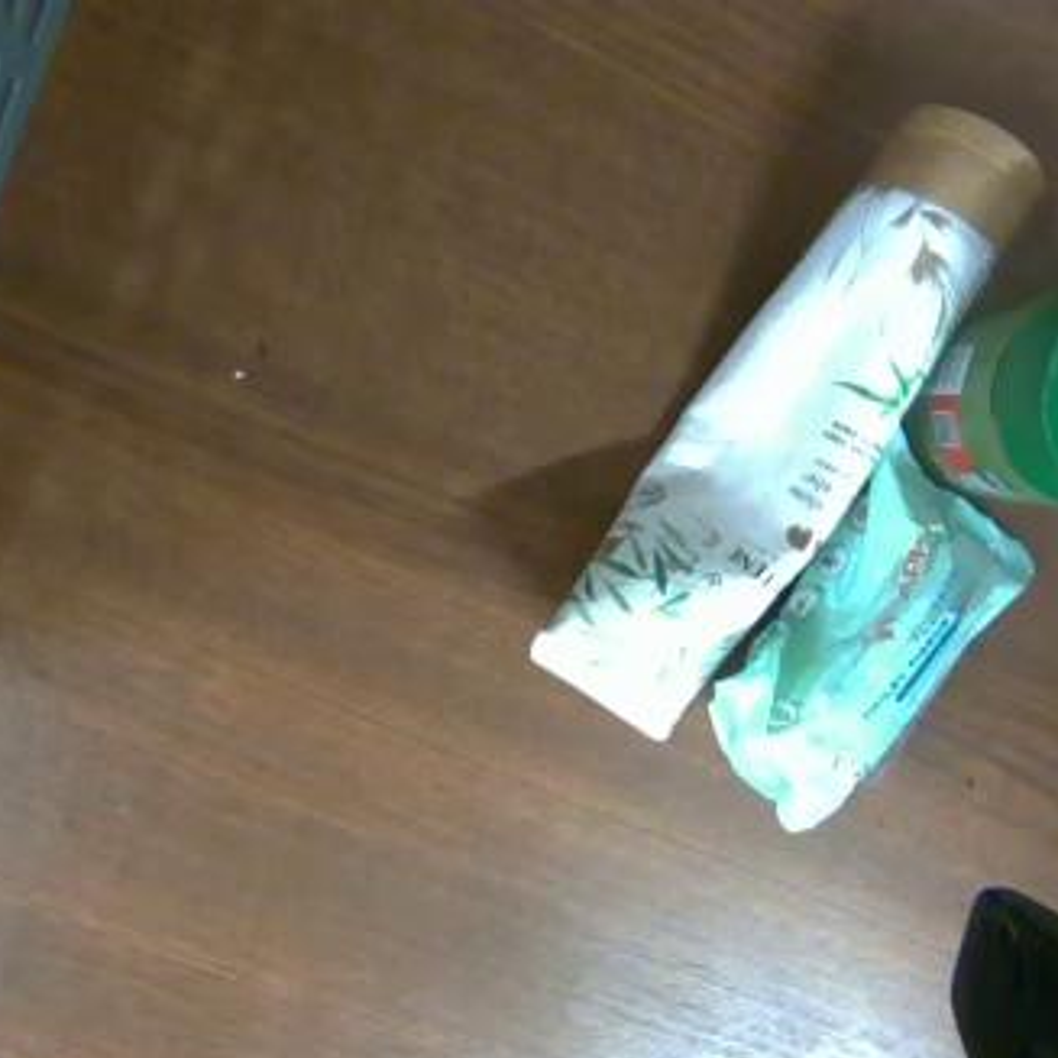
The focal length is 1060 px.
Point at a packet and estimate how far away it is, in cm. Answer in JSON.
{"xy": [920, 571], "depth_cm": 32.4}
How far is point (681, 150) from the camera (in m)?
0.346
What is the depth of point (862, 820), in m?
0.384
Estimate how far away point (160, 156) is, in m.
0.341
